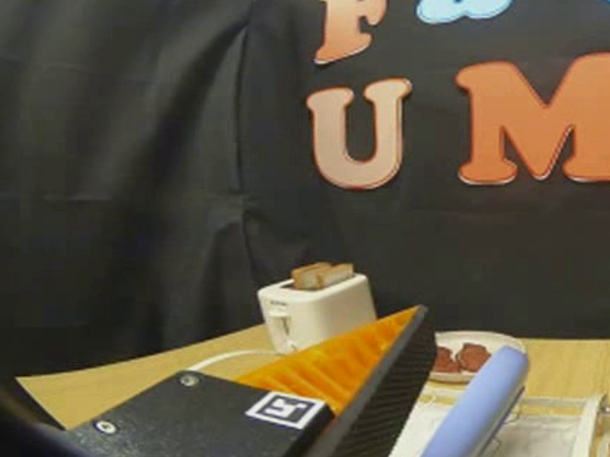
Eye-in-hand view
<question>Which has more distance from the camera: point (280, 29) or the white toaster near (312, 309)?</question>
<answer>point (280, 29)</answer>
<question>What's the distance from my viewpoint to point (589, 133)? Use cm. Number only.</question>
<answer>66.1</answer>
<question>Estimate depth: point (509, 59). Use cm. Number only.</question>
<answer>74.0</answer>
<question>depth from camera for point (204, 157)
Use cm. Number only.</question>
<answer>117.9</answer>
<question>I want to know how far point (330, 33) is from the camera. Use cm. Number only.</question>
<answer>101.5</answer>
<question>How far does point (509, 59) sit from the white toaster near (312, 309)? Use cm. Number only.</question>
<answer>60.3</answer>
